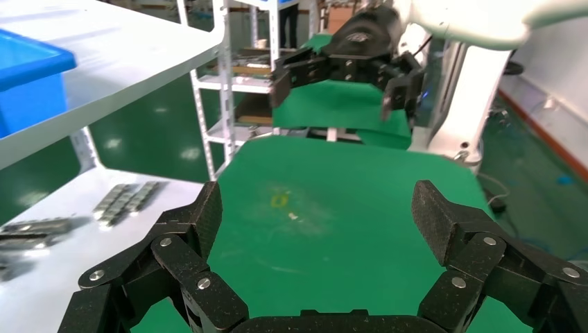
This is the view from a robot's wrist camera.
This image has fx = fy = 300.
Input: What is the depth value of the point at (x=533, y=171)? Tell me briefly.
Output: It's 244 cm away.
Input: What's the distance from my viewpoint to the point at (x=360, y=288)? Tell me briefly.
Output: It's roughly 46 cm from the lens.
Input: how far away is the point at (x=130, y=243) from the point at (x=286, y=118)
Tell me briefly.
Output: ~104 cm
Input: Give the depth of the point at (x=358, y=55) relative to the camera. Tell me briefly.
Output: Estimated at 31 cm.
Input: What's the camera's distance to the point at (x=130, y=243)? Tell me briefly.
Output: 66 cm, roughly.
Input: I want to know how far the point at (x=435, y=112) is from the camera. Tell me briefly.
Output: I'd say 198 cm.
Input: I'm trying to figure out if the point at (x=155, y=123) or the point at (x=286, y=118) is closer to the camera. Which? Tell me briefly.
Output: the point at (x=286, y=118)
